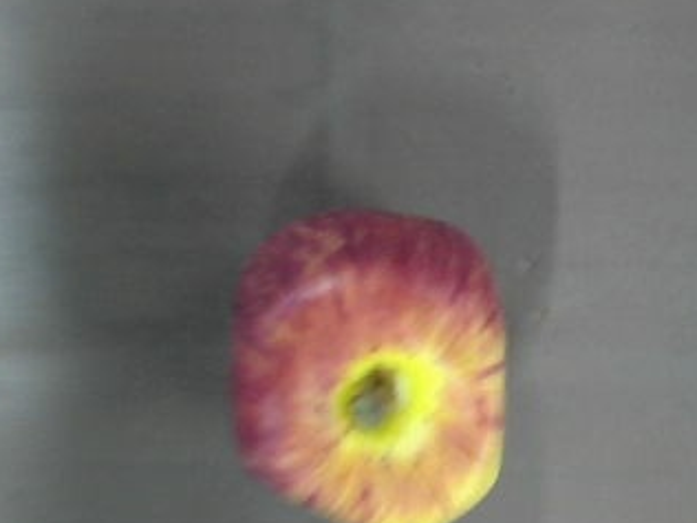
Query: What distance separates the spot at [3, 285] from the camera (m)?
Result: The camera is 0.244 m from the spot at [3, 285].
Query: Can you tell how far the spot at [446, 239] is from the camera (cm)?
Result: Around 20.1 cm.
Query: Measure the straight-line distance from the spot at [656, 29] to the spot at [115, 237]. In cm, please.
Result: The distance is about 13.3 cm.
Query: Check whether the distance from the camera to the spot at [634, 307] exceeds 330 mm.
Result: no
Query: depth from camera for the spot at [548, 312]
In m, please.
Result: The depth is 0.258 m.
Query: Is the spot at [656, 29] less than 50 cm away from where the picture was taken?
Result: yes
